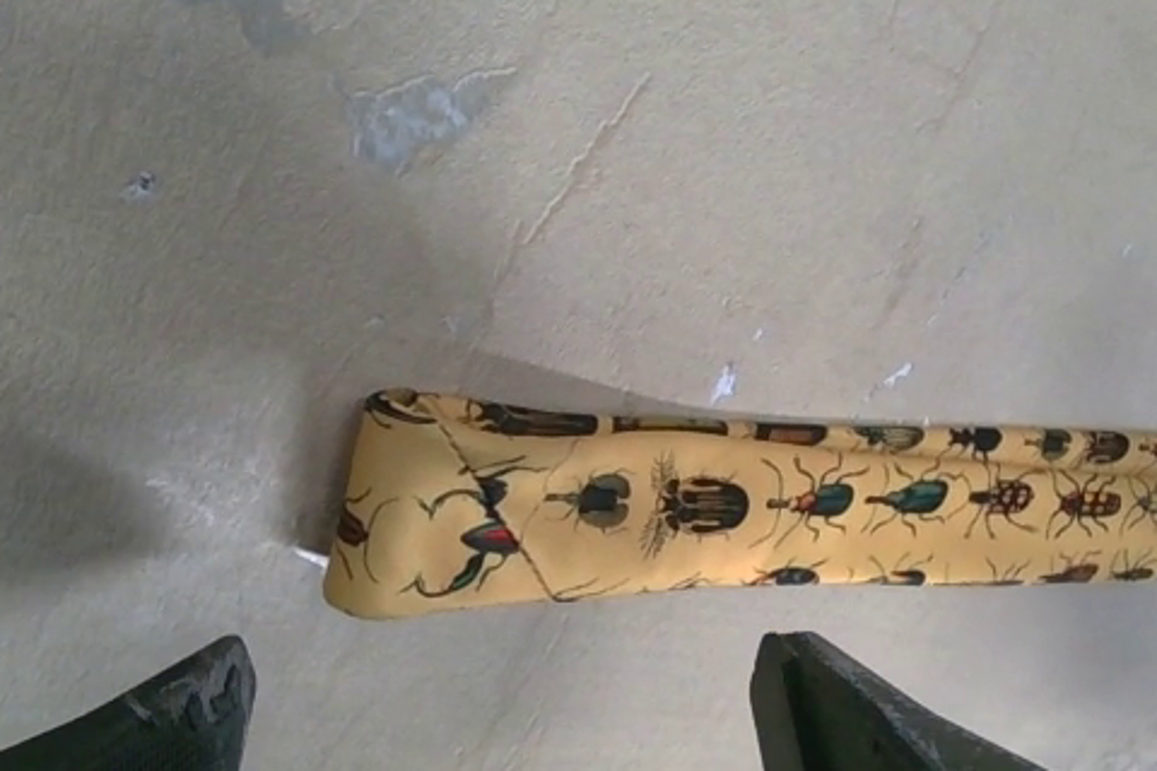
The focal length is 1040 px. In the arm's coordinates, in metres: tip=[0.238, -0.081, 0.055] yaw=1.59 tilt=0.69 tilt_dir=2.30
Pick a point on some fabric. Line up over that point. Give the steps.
Fabric: pixel (507, 502)
Spot straight below the gripper: (437, 577)
Offset right in the image: about 0.014 m
Offset up in the image: about 0.009 m
Image right, in the arm's axes = (cos(yaw), sin(yaw)) = (cos(1.59), sin(1.59)) = (-0.019, 1.000)
Image up, in the arm's axes = (-sin(yaw), cos(yaw)) = (-1.000, -0.019)
Move = offset right * image right + offset up * image up = 0.014 * (-0.019, 1.000) + 0.009 * (-1.000, -0.019) = (-0.009, 0.014) m
New position = tip + move = (0.238, -0.081) + (-0.009, 0.014) = (0.229, -0.067) m
Distance to move = sqrt((-0.009)^2 + 0.014^2) = 0.017 m
Lined up already (within 0.02 m)? 0.017 < 0.02, so yes
